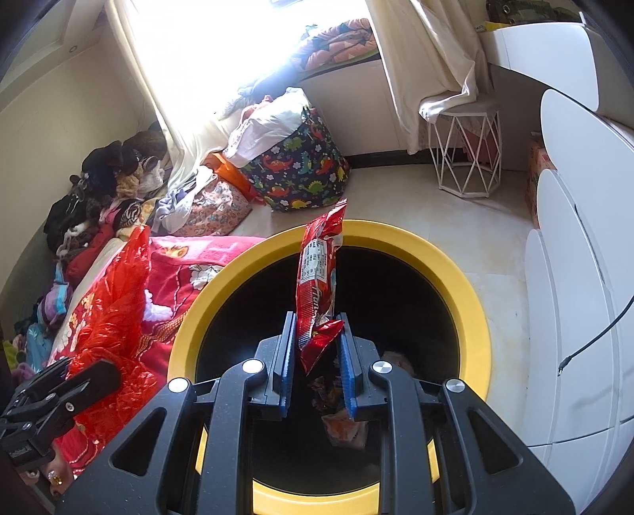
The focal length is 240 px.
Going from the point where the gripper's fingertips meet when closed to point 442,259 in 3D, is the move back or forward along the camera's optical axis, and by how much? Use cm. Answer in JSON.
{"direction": "forward", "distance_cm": 4.9}

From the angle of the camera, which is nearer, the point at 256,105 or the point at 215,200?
the point at 256,105

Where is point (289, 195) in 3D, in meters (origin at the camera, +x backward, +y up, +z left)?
(-1.230, 0.340, 0.137)

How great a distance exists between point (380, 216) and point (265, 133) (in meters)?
0.65

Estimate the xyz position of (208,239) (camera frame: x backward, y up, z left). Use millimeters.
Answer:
(-429, 39, 203)

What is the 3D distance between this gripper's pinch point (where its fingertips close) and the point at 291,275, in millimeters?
147

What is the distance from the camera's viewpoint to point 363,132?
4.010 feet

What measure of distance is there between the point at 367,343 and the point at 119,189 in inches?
76.19

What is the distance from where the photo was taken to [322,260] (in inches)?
5.12

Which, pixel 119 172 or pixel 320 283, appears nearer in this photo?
pixel 320 283

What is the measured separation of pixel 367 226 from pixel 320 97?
1254 mm

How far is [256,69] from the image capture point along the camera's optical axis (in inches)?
45.60

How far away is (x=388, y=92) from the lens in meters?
0.98

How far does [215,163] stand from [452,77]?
1.49m

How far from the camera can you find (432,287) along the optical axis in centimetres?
18.7

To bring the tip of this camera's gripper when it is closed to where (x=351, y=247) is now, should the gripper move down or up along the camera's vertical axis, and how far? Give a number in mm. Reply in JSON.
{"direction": "up", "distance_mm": 50}

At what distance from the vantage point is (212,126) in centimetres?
143.7

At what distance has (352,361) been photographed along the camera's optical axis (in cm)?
8.2

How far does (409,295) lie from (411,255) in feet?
0.14

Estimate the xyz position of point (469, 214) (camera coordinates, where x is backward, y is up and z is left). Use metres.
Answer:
(-0.859, 0.192, -0.645)

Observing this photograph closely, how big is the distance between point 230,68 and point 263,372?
2.05 m

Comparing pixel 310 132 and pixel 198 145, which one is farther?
pixel 198 145

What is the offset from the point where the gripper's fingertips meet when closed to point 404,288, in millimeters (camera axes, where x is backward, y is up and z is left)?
(-94, 10, -85)

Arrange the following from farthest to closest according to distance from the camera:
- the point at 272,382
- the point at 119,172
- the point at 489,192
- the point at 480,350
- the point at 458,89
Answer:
the point at 119,172 > the point at 489,192 > the point at 458,89 > the point at 480,350 > the point at 272,382

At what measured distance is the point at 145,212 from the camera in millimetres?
1446

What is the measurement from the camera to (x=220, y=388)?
6.6 cm

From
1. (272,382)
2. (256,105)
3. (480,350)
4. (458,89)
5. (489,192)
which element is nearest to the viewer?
(272,382)
